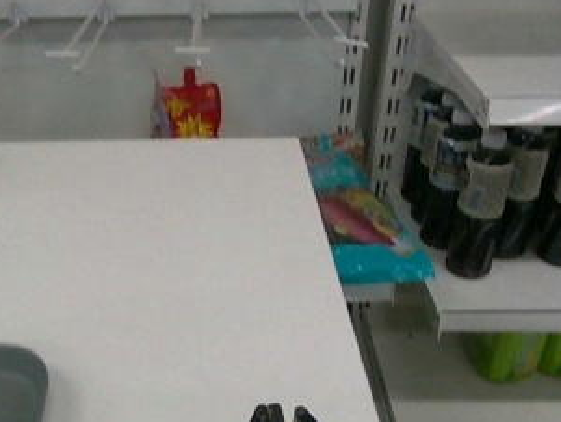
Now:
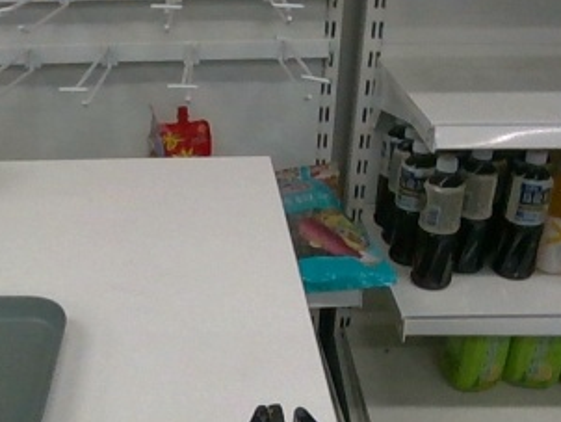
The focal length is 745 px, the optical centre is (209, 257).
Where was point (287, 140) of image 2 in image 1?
[303, 103]
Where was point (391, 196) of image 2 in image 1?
[423, 170]
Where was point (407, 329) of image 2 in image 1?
[443, 325]
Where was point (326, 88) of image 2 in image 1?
[354, 48]
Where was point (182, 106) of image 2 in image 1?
[190, 68]
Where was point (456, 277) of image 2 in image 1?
[496, 264]
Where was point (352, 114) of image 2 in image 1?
[379, 75]
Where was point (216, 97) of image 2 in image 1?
[227, 56]
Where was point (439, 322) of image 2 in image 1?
[477, 317]
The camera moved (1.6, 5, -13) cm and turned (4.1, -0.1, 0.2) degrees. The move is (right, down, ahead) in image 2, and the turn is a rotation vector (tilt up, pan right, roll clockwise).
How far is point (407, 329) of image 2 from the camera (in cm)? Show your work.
Same point in image 1: (443, 325)
Lens distortion: small
Without the rotation = (443, 325) rotated by (-4.1, 0.1, -0.2) degrees = (447, 378)
Disparity in y = 378 - 329 = 49 px
Pixels from centre = 378 - 257 = 121 px
Depth = (focal length * move down - pixels from centre * move ahead) / disparity = (745 * 5 - 121 * (-13)) / 49 = (3725 - (-1573)) / 49 = 5298 / 49 = 108.1 cm
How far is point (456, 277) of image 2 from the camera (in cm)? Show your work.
Same point in image 1: (496, 264)
Lens distortion: small
Without the rotation = (496, 264) rotated by (-4.1, 0.1, -0.2) degrees = (499, 316)
Disparity in x = 499 - 456 = 43 px
Pixels from centre = 499 - 209 = 290 px
Depth = (focal length * move right - pixels from centre * move ahead) / disparity = (745 * 1.6 - 290 * (-13)) / 43 = (1192 - (-3770)) / 43 = 4962 / 43 = 115.4 cm
